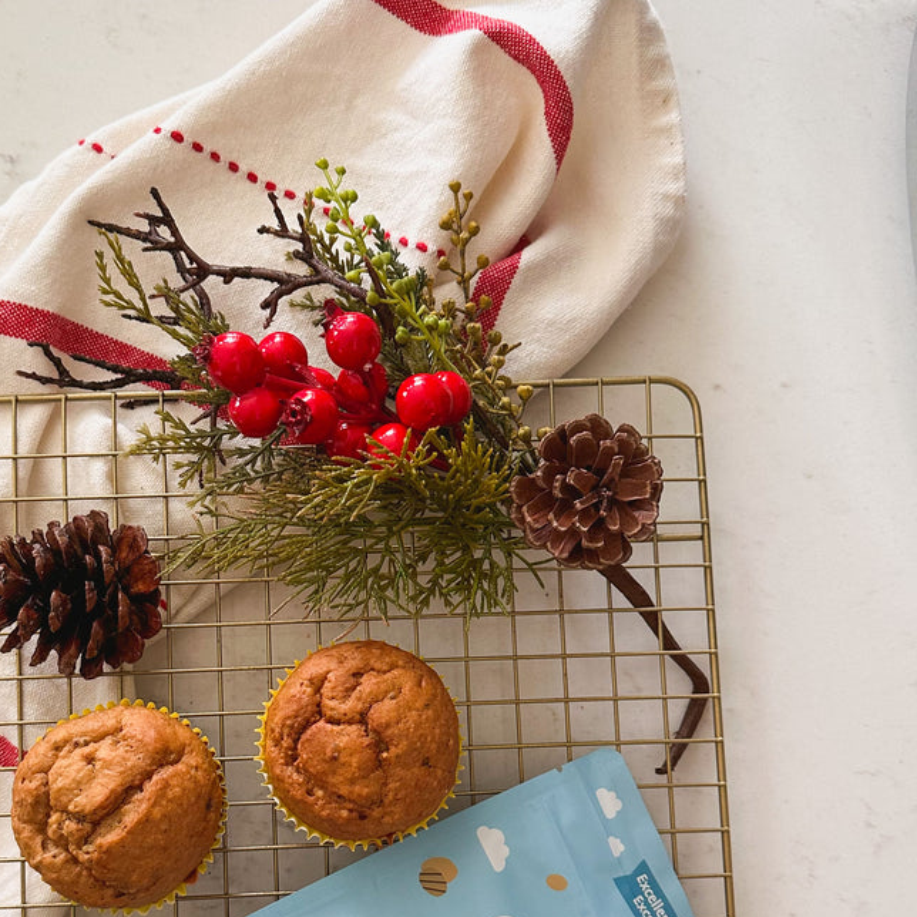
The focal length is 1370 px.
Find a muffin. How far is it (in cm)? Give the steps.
Location: (118, 806)
Endpoints: (17, 845), (219, 769)
Size in pixels = √((219 − 17)² + (845 − 769)²) = 216 px
Real size ≈ 7.0 cm
Distance = focal length × real size ÷ size in pixels = 1370 × 7.0 ÷ 216 = 44.4 cm
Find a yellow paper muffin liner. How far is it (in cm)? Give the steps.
Location: (222, 816)
Endpoints: (150, 701), (163, 906)
Size in pixels = √((163 − 150)² + (906 − 701)²) = 205 px
Real size ≈ 7.0 cm
Distance = focal length × real size ÷ size in pixels = 1370 × 7.0 ÷ 205 = 46.8 cm
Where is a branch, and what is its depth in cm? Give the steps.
Location: (225, 274)
Endpoints: (90, 222), (365, 292)
Size in pixels = √((365 − 90)² + (292 − 222)²) = 284 px
Real size ≈ 9.3 cm
Distance = focal length × real size ÷ size in pixels = 1370 × 9.3 ÷ 284 = 44.9 cm
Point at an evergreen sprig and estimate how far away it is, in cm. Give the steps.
Location: (312, 491)
Endpoints: (154, 194), (479, 614)
Size in pixels = √((479 − 154)² + (614 − 194)²) = 531 px
Real size ≈ 17.5 cm
Distance = focal length × real size ÷ size in pixels = 1370 × 17.5 ÷ 531 = 45.2 cm
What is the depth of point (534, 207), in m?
0.489
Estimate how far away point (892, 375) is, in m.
0.514
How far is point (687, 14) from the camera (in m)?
0.514
